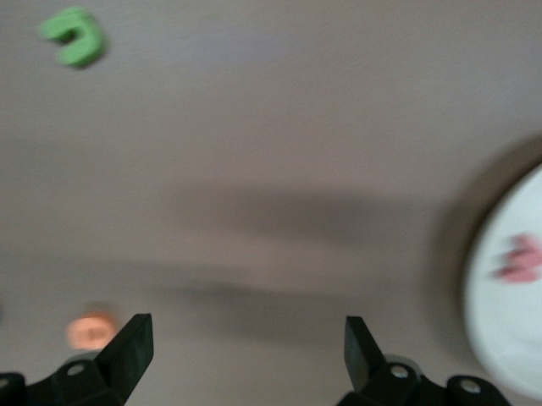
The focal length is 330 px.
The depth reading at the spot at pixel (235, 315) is 23 cm.
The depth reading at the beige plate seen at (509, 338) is 24 cm.
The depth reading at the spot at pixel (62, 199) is 20 cm.
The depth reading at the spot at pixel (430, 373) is 25 cm.
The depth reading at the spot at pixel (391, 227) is 22 cm.
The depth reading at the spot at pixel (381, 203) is 22 cm.
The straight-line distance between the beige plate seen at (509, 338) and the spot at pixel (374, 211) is 15 cm.
